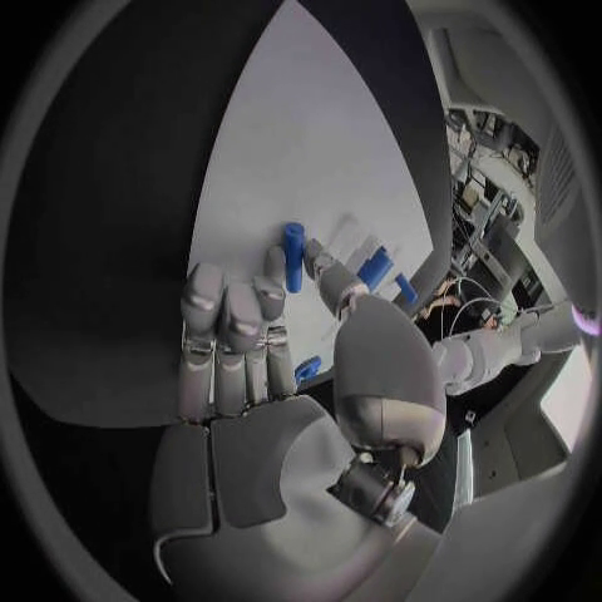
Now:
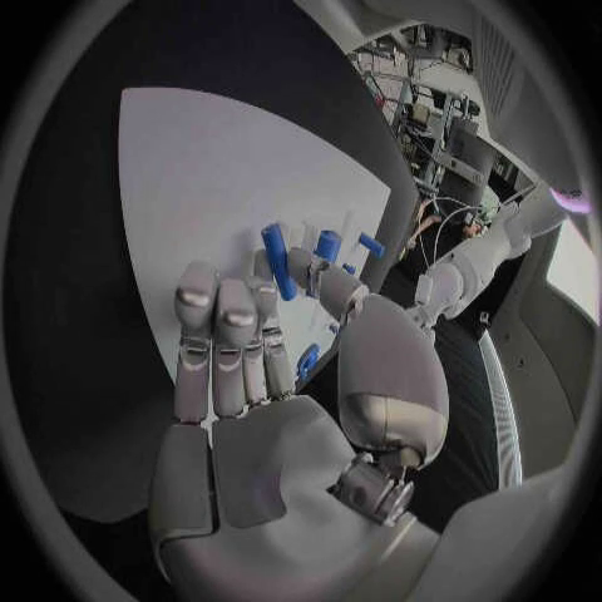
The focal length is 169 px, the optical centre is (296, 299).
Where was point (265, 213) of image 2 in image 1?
[343, 197]
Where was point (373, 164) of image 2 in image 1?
[429, 216]
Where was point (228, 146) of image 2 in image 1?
[344, 114]
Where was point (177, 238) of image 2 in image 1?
[266, 159]
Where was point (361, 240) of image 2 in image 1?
[398, 279]
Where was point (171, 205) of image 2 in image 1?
[277, 123]
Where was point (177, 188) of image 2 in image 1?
[289, 113]
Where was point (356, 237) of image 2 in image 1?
[395, 275]
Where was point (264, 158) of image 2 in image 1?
[363, 147]
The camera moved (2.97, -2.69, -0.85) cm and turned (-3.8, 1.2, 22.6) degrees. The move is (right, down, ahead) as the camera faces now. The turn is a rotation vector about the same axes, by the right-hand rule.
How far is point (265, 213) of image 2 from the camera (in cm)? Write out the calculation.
Match in image 1: (343, 197)
Lens distortion: too large to triangulate
Depth by eye ≈ 12.3 cm
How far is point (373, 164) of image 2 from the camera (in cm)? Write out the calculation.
Match in image 1: (429, 216)
Lens distortion: too large to triangulate
Depth by eye ≈ 19.9 cm
